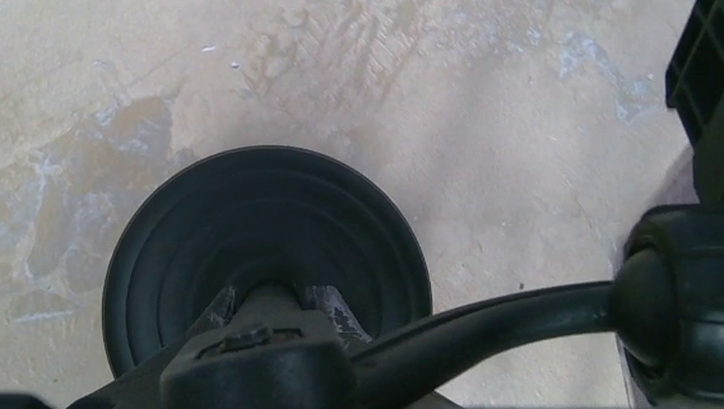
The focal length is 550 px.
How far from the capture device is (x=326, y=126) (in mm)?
233

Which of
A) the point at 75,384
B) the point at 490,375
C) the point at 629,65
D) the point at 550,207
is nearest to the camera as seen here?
the point at 75,384

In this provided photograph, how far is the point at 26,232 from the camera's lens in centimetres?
18.7

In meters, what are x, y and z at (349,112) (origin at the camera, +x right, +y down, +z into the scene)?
(-0.006, -0.040, 0.239)

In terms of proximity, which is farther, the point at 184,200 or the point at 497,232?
the point at 497,232

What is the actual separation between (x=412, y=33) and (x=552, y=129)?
8.0cm

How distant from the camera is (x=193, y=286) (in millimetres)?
178

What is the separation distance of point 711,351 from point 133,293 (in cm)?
15.6

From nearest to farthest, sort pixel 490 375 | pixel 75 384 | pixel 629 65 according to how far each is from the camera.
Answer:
pixel 75 384, pixel 490 375, pixel 629 65

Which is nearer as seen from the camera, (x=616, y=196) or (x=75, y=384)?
(x=75, y=384)

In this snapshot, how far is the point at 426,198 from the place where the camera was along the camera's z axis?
0.237 m

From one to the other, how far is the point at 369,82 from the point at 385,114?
0.017 m

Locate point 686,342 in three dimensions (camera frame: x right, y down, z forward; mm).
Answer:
(39, 17, 70)

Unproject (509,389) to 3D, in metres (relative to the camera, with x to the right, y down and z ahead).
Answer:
(0.058, 0.074, 0.223)

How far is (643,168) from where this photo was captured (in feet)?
0.904

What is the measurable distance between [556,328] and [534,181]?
0.182 meters

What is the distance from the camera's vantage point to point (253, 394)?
57 mm

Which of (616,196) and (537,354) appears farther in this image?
(616,196)

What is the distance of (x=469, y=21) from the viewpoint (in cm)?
27.2

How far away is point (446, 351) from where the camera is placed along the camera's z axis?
77mm

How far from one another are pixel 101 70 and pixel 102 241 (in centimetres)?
7.0

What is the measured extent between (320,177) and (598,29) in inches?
7.46

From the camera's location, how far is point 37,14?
0.691 feet
